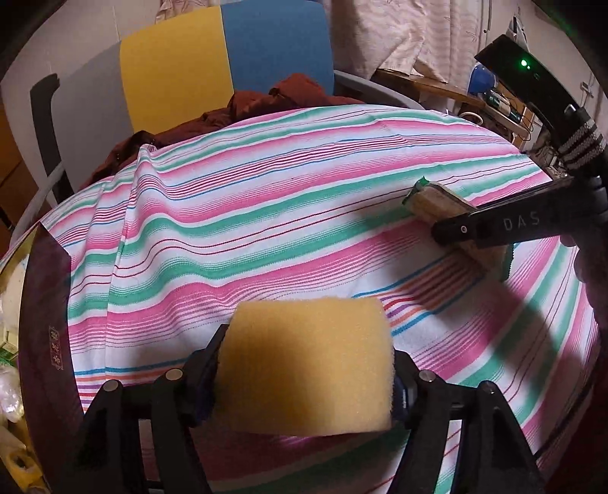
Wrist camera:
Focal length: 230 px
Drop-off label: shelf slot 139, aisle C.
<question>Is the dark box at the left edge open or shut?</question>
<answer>Open</answer>
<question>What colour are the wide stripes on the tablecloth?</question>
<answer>Pink and green</answer>
<question>The table at pixel (266,198) vs the brown garment at pixel (266,103): is the first one farther from the camera? Return JSON.</question>
<answer>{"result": false}</answer>
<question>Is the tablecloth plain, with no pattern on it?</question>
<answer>No, the tablecloth has a striped pattern.</answer>
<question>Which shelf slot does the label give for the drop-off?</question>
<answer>The label gives shelf slot 139.</answer>
<question>How much more remote from the camera is the point at (158,143) than the sponge at pixel (304,365), in millimeters? Roughly is fine. Return JSON.</question>
<answer>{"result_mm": 349}</answer>
